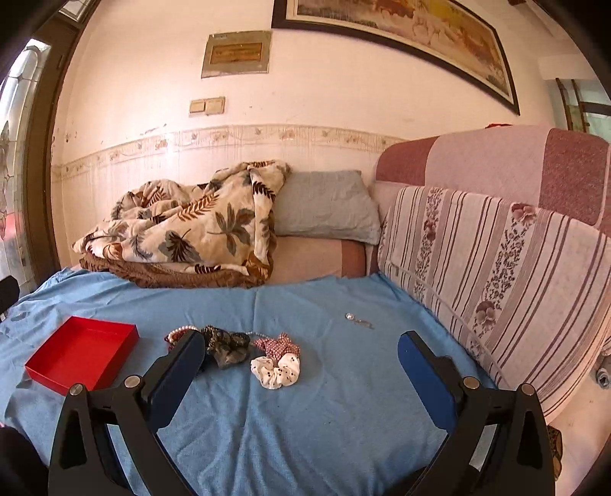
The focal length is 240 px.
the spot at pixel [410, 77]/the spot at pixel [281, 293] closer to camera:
The spot at pixel [281, 293].
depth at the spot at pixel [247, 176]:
82 centimeters.
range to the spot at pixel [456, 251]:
44 centimeters.
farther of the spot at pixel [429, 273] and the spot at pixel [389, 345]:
The spot at pixel [429, 273].
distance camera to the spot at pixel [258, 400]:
33 centimeters.
